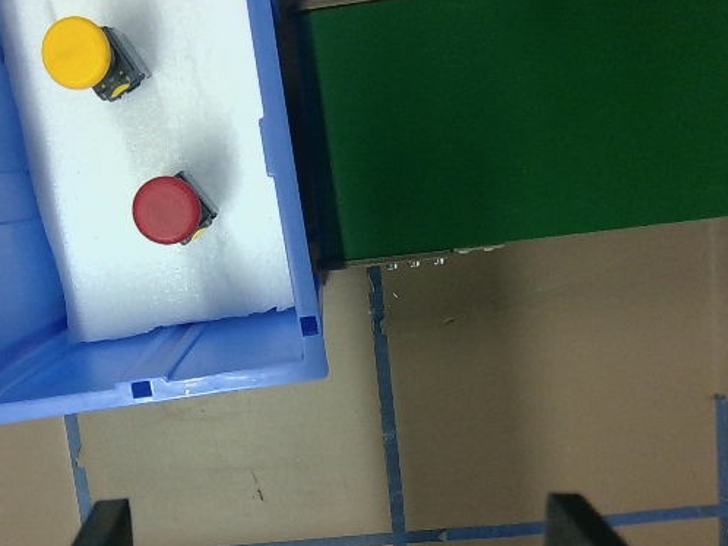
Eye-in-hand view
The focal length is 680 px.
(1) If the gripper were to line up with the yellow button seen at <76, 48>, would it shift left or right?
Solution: left
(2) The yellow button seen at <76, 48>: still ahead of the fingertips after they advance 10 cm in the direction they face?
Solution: yes
